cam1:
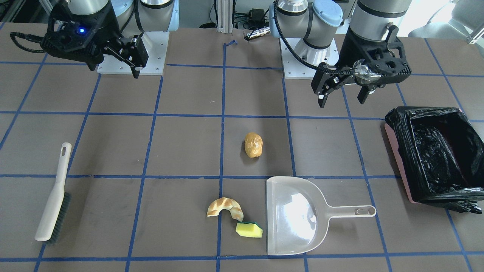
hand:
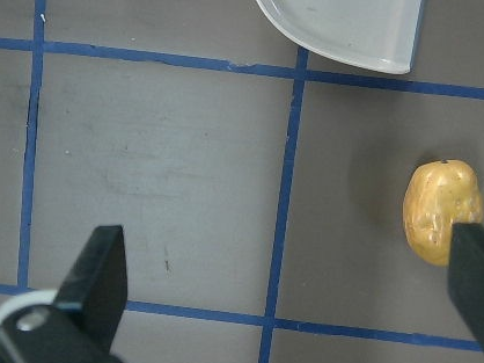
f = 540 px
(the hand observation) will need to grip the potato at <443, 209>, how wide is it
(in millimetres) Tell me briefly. 63 mm
